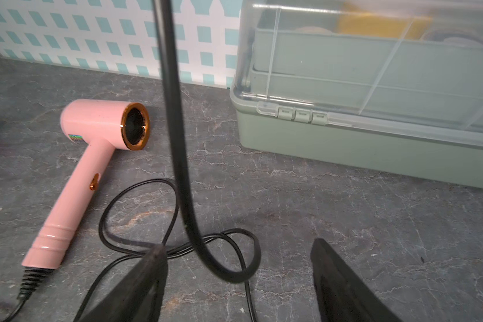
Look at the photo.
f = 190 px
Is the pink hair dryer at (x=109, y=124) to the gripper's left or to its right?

left

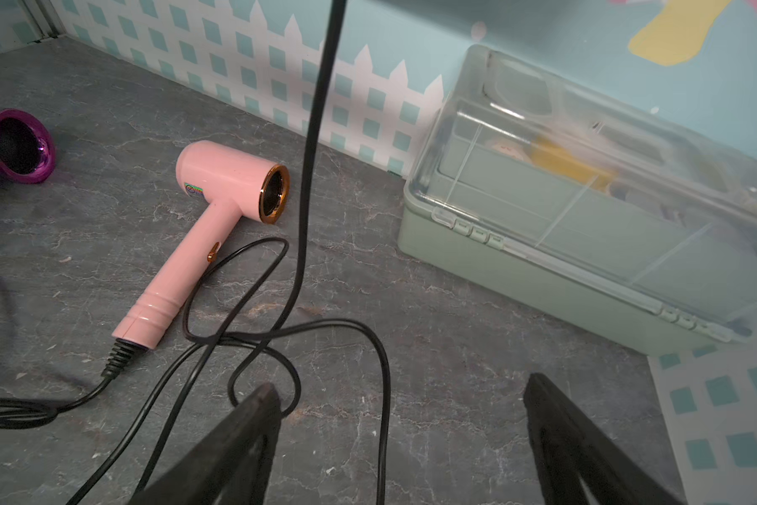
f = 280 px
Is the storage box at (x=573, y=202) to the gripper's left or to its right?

right

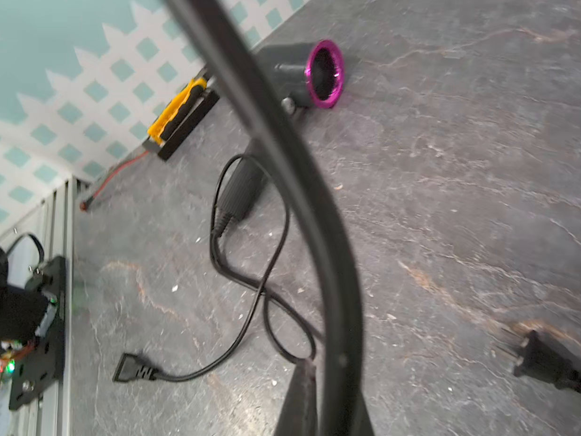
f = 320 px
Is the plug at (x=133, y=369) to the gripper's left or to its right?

left

